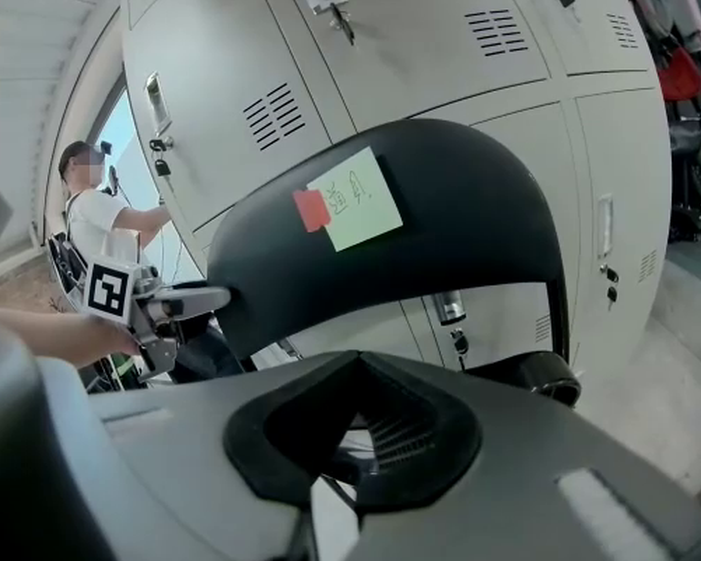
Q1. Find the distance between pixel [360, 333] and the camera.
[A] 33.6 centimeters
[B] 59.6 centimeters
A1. A

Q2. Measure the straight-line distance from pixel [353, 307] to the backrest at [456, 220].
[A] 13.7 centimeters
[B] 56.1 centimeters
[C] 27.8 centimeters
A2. A

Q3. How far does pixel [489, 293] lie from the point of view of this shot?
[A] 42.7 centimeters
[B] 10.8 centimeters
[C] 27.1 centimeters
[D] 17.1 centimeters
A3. C

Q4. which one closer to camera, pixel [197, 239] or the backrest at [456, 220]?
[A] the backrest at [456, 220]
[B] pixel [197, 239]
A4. A

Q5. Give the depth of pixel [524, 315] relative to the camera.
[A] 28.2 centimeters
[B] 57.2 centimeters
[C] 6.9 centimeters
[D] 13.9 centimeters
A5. A

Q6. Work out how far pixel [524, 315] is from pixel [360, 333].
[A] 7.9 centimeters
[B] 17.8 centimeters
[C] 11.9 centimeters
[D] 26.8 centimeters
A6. D

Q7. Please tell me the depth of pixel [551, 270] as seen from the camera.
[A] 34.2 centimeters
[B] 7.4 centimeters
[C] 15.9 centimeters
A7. C

